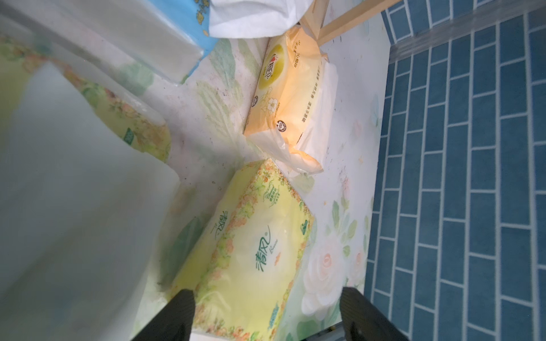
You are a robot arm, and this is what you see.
Prompt: does the gripper's pointing line pass within 1 cm of the yellow-green tissue pack
Response: Nope

Prompt: How far forward must the end effector still travel before its fingertips draw level with the yellow-green tissue pack, in centimeters? Leave out the unit.
Response: 3.4

